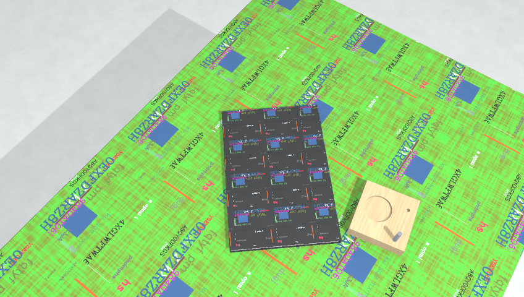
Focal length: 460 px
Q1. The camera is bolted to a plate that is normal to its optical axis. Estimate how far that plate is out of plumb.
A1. 61 degrees

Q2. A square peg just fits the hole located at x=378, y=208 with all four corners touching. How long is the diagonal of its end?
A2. 0.036 m

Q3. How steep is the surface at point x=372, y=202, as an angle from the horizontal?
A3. 0 degrees

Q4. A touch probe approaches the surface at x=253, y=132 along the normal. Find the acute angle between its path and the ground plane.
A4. 90 degrees

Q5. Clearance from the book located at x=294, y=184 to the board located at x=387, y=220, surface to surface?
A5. 0.010 m

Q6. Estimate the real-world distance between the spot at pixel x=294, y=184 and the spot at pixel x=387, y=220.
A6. 0.126 m

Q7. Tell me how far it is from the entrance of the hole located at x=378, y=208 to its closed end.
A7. 0.003 m

